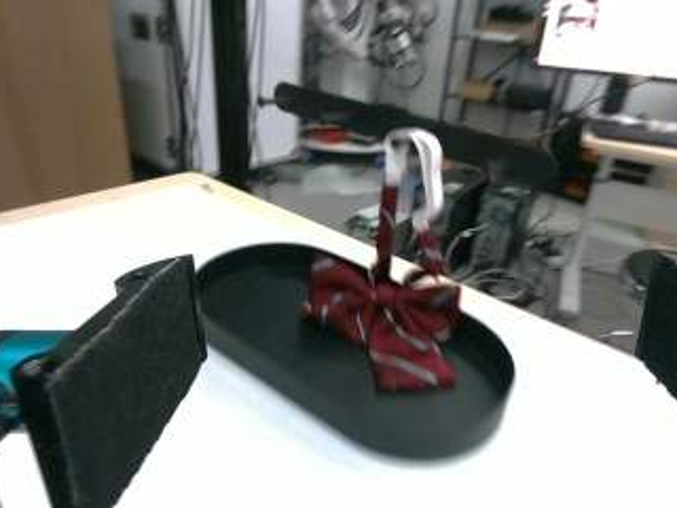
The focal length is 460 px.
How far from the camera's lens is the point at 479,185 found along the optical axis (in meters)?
1.75

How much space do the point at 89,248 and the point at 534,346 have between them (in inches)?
18.55

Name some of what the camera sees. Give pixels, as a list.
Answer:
- bow tie (388,318)

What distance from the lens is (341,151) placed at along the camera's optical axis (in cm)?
310.1

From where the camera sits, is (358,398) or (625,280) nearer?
(358,398)

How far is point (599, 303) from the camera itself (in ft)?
5.61

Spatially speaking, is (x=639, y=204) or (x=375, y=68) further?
(x=375, y=68)

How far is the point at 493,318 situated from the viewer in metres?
0.45

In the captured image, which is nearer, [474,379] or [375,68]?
[474,379]

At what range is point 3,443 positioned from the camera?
296 millimetres

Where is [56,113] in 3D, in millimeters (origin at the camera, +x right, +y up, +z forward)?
(-1046, 524, 1774)

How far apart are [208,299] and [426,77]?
11.037ft

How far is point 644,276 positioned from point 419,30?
2.80 m

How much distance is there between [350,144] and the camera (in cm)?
302.3

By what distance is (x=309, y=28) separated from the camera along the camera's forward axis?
2919 mm

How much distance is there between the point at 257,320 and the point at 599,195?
1652mm

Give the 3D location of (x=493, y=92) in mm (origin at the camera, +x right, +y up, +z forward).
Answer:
(1042, 1082, 3001)

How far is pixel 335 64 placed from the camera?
3.07m
